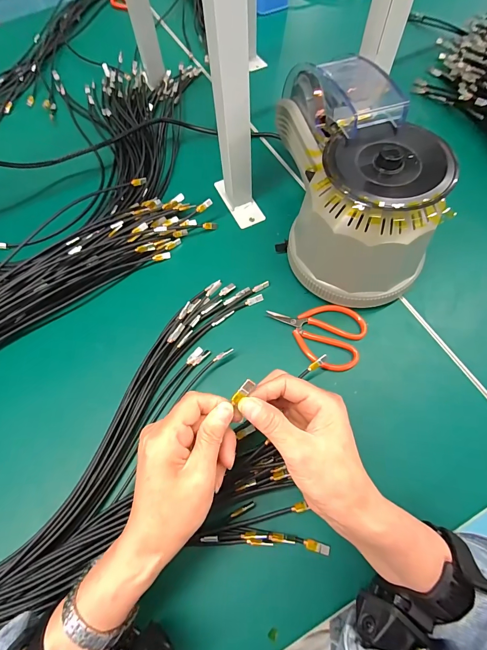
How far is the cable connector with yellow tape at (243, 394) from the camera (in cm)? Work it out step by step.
Edge pixels: (253, 381), (232, 405)
Actual size: about 2.3 cm
Apparent size = sqrt((253 - 232)^2 + (405 - 381)^2) = 32 px
Focal length: about 320 px
Distance from the camera = focal length * actual size / apparent size = 320 * 2.3 / 32 = 23.0 cm
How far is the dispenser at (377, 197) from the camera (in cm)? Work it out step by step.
Edge pixels: (359, 55), (359, 307)
Actual size: about 26.6 cm
Apparent size = 307 - 55 = 252 px
Distance from the camera = focal length * actual size / apparent size = 320 * 26.6 / 252 = 33.8 cm
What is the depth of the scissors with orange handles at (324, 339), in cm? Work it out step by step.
Edge pixels: (268, 316), (361, 317)
Actual size: about 10.8 cm
Apparent size = sqrt((361 - 268)^2 + (317 - 316)^2) = 93 px
Distance from the camera = focal length * actual size / apparent size = 320 * 10.8 / 93 = 37.2 cm
